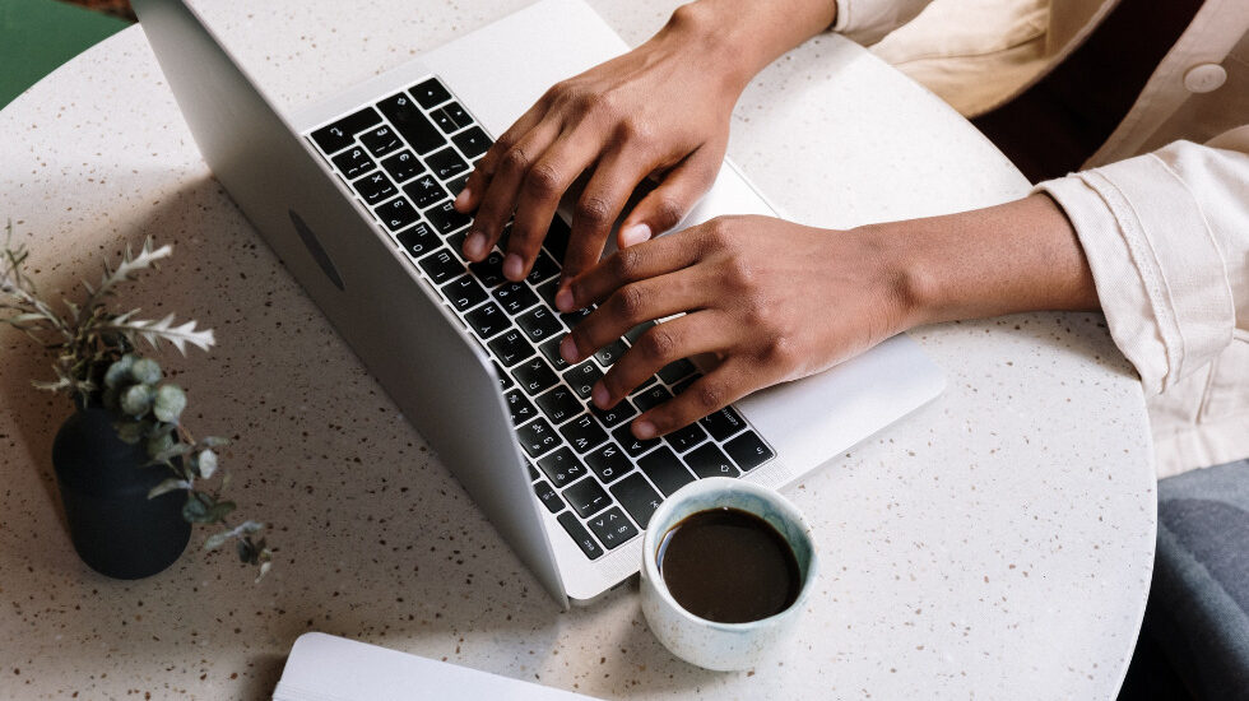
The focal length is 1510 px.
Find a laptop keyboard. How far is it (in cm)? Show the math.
Location: (527, 326)
Edges: (362, 112), (660, 498)
Apparent size = sqrt((660 - 362)**2 + (498 - 112)**2) = 488 px
Actual size ~ 24.4 cm
Depth = focal length * actual size / apparent size = 1510 * 24.4 / 488 = 75.5 cm
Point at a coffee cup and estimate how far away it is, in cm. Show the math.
Location: (720, 556)
Edges: (707, 668), (743, 482)
Apparent size = sqrt((743 - 707)**2 + (668 - 482)**2) = 189 px
Actual size ~ 8.2 cm
Depth = focal length * actual size / apparent size = 1510 * 8.2 / 189 = 65.5 cm
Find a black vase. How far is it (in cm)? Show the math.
Location: (116, 500)
Edges: (70, 417), (156, 572)
Apparent size = sqrt((156 - 70)**2 + (572 - 417)**2) = 177 px
Actual size ~ 7.6 cm
Depth = focal length * actual size / apparent size = 1510 * 7.6 / 177 = 64.8 cm
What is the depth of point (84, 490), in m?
0.636
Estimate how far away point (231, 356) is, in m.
0.766
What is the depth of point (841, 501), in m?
0.726
